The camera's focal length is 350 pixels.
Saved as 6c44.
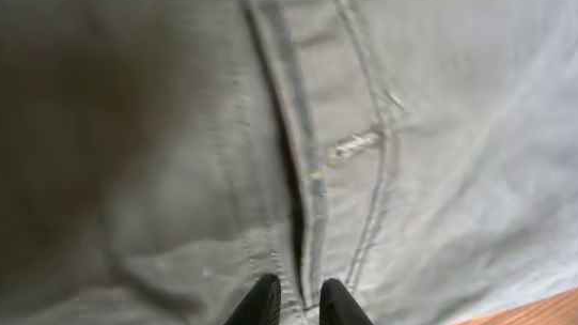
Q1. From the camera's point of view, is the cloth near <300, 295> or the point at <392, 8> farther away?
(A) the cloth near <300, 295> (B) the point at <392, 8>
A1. (A)

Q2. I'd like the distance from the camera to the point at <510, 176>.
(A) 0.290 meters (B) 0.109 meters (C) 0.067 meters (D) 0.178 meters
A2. (D)

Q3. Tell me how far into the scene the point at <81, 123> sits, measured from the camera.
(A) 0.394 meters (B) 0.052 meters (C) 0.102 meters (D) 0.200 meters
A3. (C)

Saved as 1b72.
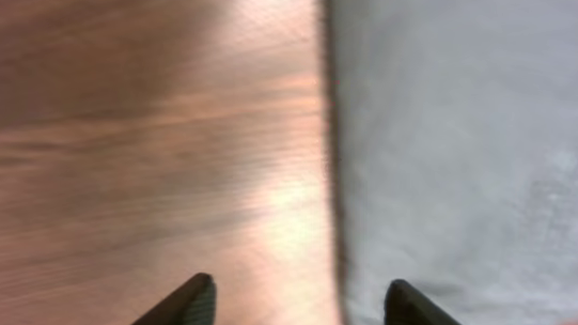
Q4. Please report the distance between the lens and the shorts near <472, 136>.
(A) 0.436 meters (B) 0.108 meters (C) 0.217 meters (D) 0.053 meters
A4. (C)

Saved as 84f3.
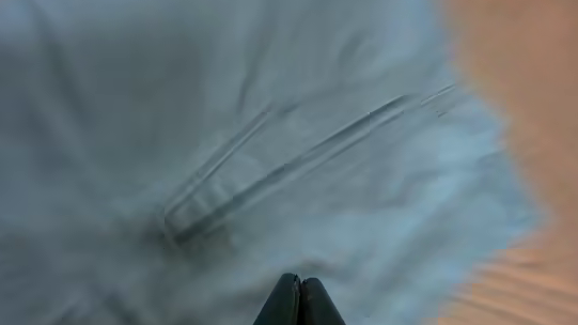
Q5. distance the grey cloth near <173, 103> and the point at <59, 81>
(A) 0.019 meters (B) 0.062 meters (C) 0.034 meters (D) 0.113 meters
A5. (B)

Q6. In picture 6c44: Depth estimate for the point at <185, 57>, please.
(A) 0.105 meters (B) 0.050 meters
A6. (A)

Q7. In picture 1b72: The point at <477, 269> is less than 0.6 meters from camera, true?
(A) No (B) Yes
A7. (B)

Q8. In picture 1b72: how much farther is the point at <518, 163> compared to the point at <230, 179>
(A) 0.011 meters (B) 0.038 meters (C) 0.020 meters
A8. (B)

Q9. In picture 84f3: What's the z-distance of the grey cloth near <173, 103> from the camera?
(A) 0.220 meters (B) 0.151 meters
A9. (A)

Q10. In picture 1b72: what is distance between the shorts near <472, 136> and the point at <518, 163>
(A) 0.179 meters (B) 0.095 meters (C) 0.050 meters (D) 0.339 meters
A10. (C)

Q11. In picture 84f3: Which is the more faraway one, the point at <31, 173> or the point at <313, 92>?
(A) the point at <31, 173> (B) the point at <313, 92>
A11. (B)

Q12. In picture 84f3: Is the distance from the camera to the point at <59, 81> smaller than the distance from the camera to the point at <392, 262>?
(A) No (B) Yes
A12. (B)

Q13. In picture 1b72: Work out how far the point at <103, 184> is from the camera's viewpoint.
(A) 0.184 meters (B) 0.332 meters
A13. (A)

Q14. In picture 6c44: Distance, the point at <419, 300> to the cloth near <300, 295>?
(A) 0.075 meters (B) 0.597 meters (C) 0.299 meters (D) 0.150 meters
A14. (A)

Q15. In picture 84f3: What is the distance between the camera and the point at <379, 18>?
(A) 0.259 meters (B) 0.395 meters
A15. (A)

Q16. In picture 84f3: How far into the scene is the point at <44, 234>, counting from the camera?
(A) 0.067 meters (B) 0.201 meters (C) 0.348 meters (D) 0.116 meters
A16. (B)

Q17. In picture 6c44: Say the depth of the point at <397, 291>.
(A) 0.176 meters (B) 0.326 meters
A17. (A)

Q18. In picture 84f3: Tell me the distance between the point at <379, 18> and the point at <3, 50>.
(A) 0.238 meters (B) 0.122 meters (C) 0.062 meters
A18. (A)

